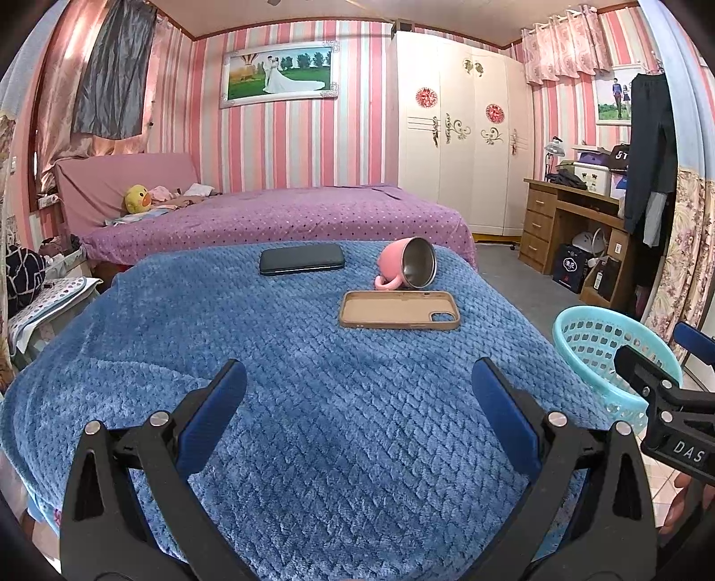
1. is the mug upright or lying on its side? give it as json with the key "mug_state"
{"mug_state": "lying on its side"}
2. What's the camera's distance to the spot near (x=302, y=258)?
Approx. 0.49 m
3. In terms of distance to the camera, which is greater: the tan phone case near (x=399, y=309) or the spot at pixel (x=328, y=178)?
The spot at pixel (x=328, y=178)
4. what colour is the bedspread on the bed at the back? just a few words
purple with dark dots
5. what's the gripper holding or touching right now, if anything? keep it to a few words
nothing, the jaws are empty
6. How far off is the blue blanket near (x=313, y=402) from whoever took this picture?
Approx. 0.21 m
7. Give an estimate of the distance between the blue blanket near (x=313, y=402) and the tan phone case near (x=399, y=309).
Approx. 0.18 m
